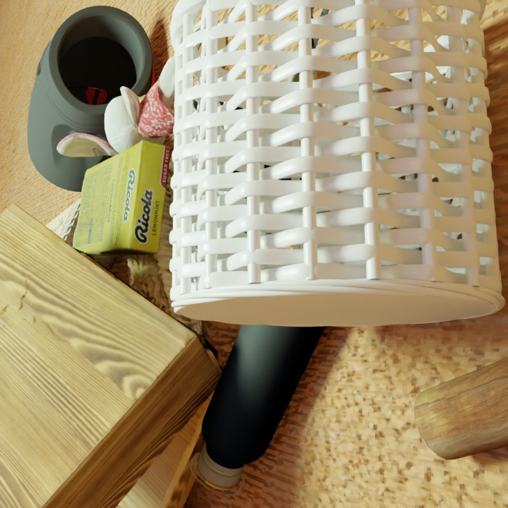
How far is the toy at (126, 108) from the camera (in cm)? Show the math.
Opposite edges: (56, 149), (174, 76)
True span ≈ 16.6 cm
Apparent span = √((174 − 56)² + (149 − 76)²) = 139 px
Focal length ≈ 650 px
Depth = focal length × true span / apparent span = 650 × 16.6 / 139 = 77.6 cm
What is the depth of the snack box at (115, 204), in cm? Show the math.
Opposite edges: (144, 140), (143, 254)
True span ≈ 13.6 cm
Apparent span = √((144 − 143)² + (254 − 140)²) = 114 px
Depth = focal length × true span / apparent span = 650 × 13.6 / 114 = 77.5 cm
